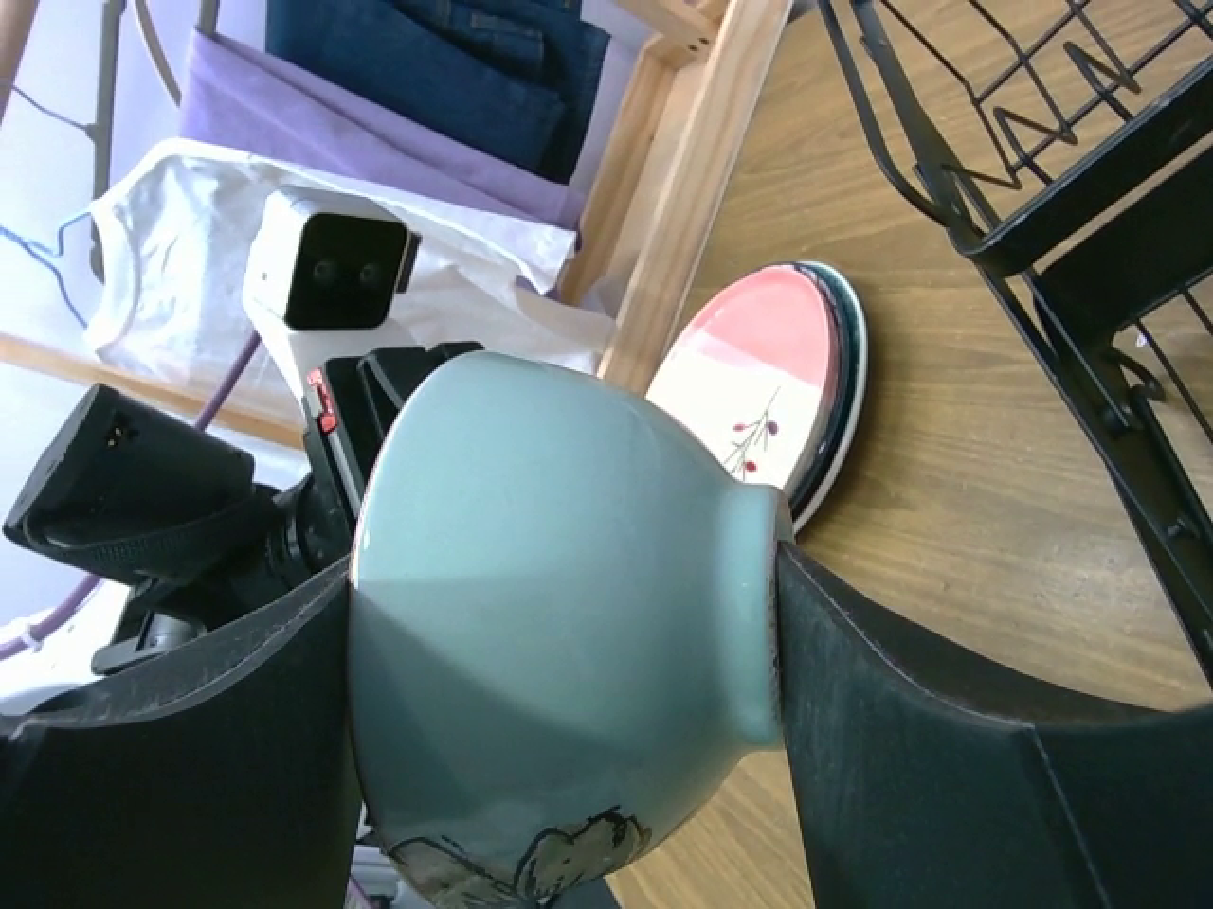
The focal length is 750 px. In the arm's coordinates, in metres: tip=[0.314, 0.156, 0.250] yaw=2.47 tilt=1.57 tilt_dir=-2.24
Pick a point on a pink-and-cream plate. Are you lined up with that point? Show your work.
Pink-and-cream plate: pixel (768, 389)
Going straight down, the gripper lands at: (1203, 751)
Offset right in the picture: about -0.113 m
Offset up in the picture: about 0.244 m
Picture right, in the arm's axes = (cos(yaw), sin(yaw)) = (cos(2.47), sin(2.47)) = (-0.783, 0.622)
Picture up, in the arm's axes = (-sin(yaw), cos(yaw)) = (-0.622, -0.783)
Move = offset right * picture right + offset up * picture up = -0.113 * (-0.783, 0.622) + 0.244 * (-0.622, -0.783) = (-0.063, -0.261) m
Target = tip + move = (0.314, 0.156) + (-0.063, -0.261) = (0.251, -0.105) m
Length of the move = sqrt((-0.063)^2 + (-0.261)^2) = 0.268 m
Lined up (within 0.02 m)? 0.268 >= 0.02, so no
